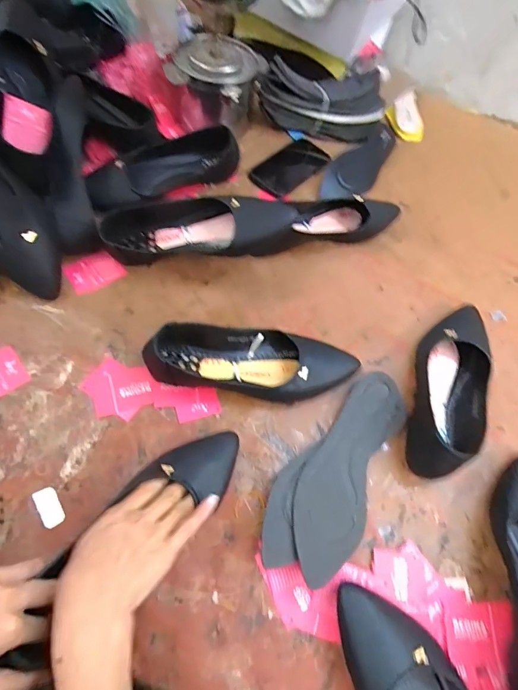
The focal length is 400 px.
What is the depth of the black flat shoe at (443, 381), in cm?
51.1
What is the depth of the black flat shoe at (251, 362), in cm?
49.8
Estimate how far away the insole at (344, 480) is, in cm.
46.1
